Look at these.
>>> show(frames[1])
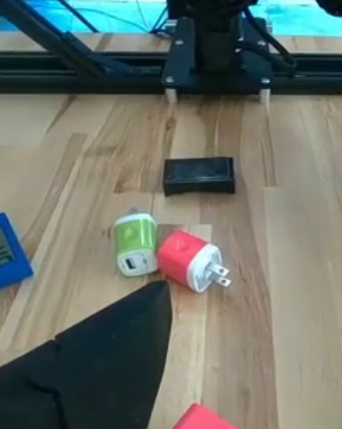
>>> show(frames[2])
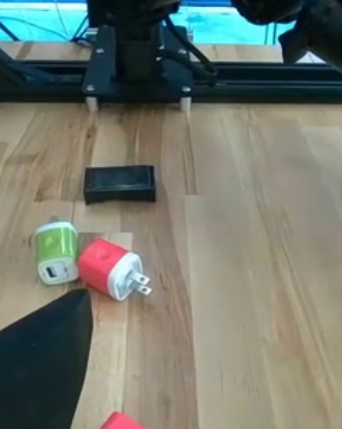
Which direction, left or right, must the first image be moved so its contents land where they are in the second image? left
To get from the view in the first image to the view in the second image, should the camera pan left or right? right
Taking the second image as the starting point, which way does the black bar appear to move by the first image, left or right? right
